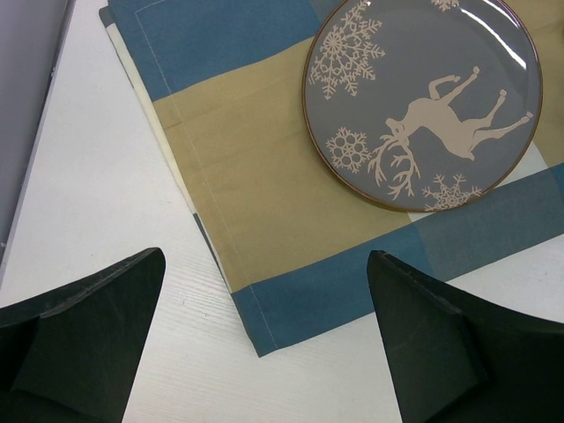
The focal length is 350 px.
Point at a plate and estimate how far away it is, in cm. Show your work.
Pixel: (423, 97)
Endpoints: (302, 105), (541, 105)
Size in pixels = 541 - 302 = 239 px
Real size ≈ 21.8 cm
Distance = focal length × real size / size in pixels = 350 × 21.8 / 239 = 31.9 cm
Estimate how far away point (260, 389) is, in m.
0.33
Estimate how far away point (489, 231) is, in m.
0.32
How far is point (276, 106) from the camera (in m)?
0.32
